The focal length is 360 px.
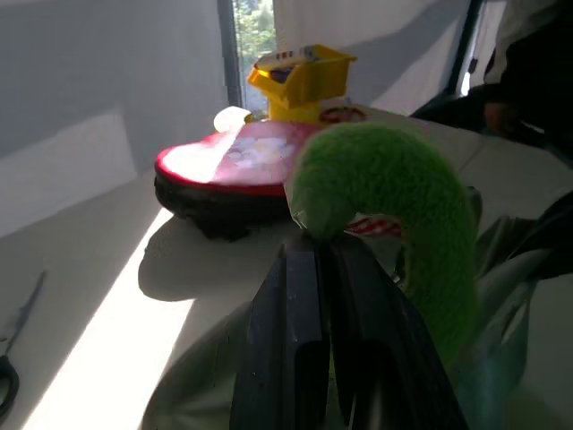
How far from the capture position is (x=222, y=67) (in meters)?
0.791

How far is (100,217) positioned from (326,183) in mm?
420

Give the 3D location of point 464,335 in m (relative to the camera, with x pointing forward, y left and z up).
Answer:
(0.101, -0.051, -0.034)

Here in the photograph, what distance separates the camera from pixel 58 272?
0.357 metres

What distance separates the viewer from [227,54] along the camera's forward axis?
2.586 feet

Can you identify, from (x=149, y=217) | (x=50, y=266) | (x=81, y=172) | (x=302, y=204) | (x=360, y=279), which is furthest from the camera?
(x=81, y=172)

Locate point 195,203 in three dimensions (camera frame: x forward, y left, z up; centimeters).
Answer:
(37.3, 9.7, 1.3)

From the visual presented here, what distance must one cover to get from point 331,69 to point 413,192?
519 mm

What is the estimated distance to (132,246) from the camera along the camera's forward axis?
0.389 m

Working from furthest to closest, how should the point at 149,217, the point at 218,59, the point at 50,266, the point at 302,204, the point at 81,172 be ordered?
the point at 218,59 → the point at 81,172 → the point at 149,217 → the point at 50,266 → the point at 302,204

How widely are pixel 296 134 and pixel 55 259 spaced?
0.314m

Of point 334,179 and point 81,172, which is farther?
point 81,172

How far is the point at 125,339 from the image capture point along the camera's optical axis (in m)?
0.296

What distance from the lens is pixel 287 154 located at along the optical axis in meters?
0.422

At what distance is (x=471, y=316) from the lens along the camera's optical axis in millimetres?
99

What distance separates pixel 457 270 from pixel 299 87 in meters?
0.508

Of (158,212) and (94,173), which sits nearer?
(158,212)

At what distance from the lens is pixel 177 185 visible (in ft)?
1.229

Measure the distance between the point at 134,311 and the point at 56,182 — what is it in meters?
0.420

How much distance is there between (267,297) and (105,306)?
0.308 m

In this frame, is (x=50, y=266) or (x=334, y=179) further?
(x=50, y=266)

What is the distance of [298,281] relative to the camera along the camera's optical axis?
2.85 inches

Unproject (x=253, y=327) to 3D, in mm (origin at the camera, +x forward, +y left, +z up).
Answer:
(66, 6, -21)
